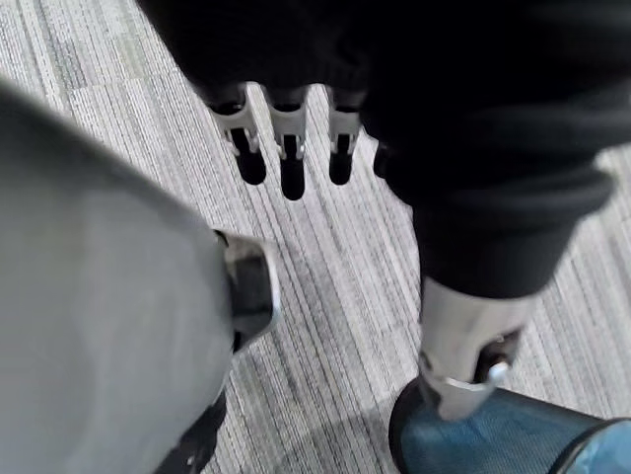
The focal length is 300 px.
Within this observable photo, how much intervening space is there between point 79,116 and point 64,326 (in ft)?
1.231

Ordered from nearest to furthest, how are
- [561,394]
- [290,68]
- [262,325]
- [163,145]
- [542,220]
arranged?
[542,220] → [290,68] → [262,325] → [163,145] → [561,394]

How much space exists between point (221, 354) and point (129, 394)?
0.035 metres

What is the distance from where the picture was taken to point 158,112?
36.2cm

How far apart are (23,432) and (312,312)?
0.325m

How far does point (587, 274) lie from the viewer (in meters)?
0.556

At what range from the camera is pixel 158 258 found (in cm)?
9.5

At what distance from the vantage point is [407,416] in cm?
39.3

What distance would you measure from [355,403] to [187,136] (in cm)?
39.6

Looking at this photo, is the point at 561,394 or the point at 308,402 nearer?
the point at 308,402

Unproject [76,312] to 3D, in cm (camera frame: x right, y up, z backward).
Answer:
(-6.3, -1.7, -7.5)

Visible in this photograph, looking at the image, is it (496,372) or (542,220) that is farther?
(496,372)

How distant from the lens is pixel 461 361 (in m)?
0.067

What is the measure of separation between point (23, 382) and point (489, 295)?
10.0 centimetres

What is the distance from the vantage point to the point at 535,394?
1.568 feet

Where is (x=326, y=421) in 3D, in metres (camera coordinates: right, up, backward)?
(0.001, -0.219, -0.369)

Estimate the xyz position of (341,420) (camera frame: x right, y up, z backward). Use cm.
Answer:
(2.0, -22.2, -37.5)

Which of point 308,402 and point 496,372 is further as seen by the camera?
point 308,402

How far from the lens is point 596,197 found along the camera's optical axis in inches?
1.70

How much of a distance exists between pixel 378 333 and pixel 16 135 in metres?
0.396

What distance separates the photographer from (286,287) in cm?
37.6

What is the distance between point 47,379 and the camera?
2.73 inches

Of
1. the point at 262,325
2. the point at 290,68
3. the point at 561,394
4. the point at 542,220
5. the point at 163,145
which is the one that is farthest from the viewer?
the point at 561,394
